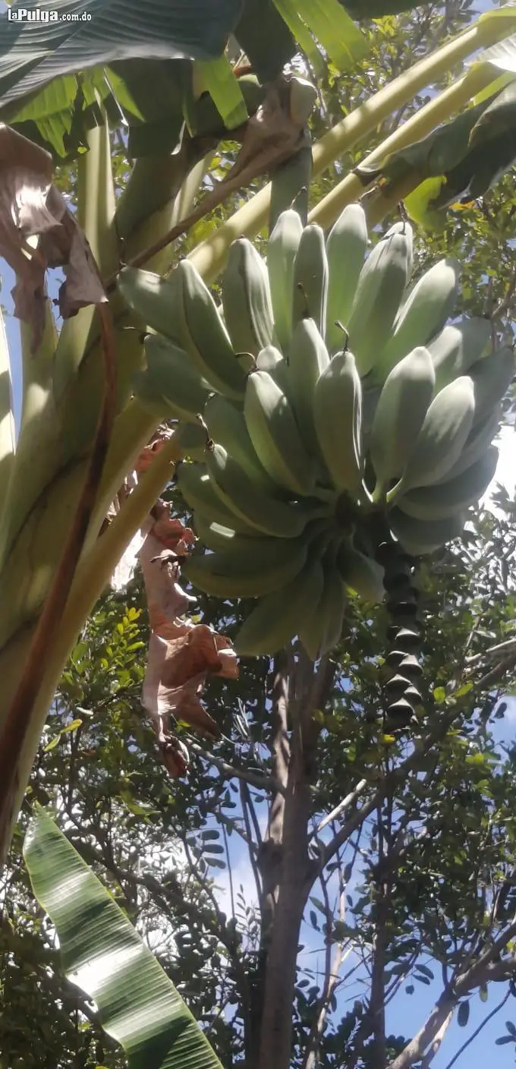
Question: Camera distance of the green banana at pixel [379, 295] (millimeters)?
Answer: about 1098 mm

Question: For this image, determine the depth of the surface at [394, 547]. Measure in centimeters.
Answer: about 101.6 cm

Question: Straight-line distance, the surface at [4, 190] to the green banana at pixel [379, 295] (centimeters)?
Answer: about 31.6 cm

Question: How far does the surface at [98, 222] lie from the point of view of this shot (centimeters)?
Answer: about 124.5 cm

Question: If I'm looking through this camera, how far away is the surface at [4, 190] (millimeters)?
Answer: about 1039 mm

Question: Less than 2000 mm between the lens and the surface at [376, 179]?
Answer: yes

